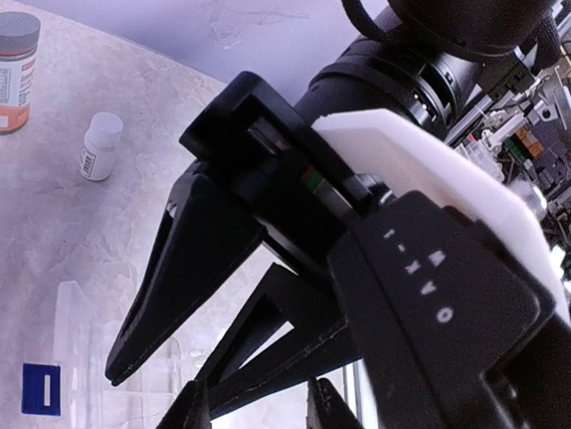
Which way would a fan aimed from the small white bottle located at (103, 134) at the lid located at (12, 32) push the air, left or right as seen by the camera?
left
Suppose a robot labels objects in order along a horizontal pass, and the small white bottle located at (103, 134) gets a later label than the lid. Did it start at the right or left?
left
